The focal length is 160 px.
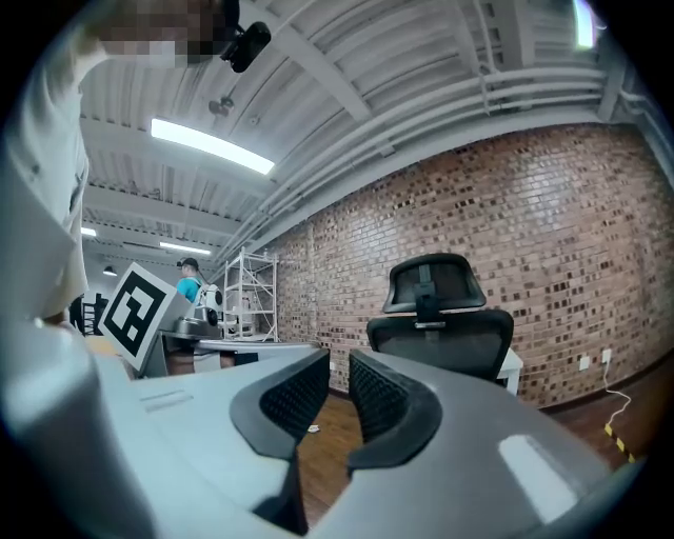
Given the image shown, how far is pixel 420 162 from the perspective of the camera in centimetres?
130.4

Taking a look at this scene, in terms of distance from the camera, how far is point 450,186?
112.5cm

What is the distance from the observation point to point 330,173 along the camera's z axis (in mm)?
1761

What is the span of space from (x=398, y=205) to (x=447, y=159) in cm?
67.0

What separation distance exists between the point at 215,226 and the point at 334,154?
2.848 m

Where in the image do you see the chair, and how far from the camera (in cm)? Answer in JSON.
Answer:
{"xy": [443, 331], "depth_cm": 43.4}

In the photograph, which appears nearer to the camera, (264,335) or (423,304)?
(423,304)

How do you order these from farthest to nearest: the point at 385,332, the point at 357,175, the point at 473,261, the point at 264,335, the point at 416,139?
the point at 264,335, the point at 357,175, the point at 416,139, the point at 473,261, the point at 385,332

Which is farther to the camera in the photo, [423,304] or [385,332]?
[385,332]

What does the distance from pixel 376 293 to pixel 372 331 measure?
918mm

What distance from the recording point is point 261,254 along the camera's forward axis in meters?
3.217

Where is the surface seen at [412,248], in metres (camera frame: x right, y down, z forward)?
(0.643, -0.193, 1.307)

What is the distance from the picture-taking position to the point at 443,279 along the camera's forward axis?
0.450 metres

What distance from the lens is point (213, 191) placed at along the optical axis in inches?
83.78

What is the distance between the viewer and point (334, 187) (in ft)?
6.529

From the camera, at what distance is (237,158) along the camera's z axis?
3.794 ft

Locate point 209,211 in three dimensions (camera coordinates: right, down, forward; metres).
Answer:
(-2.683, -1.243, 2.624)

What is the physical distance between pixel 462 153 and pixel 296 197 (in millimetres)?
2040
